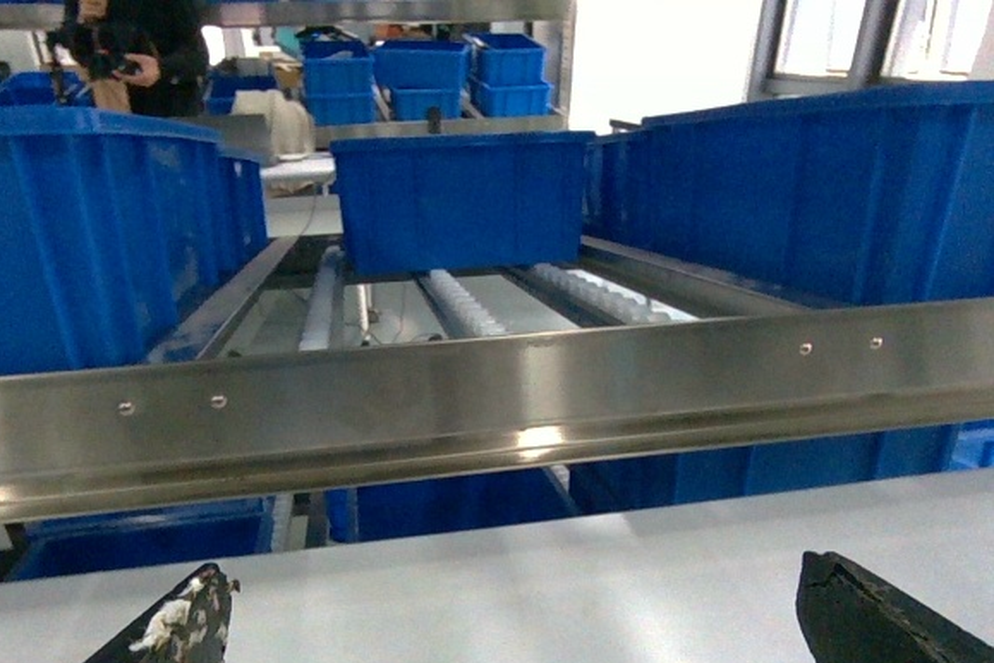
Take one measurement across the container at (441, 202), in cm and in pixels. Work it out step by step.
Physical span ≈ 32.0 cm
Edge pixels: (341, 208), (581, 196)
Span in the image = √((581 - 341)² + (208 - 196)²) = 240 px
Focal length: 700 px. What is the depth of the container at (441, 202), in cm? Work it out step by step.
Distance from the camera = focal length × physical span / span in the image = 700 × 32.0 / 240 = 93.3 cm
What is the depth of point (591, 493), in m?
1.120
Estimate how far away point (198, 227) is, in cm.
68.3
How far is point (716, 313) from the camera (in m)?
0.638
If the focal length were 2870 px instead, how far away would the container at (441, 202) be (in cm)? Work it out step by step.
Distance from the camera = focal length × physical span / span in the image = 2870 × 32.0 / 240 = 382.7 cm
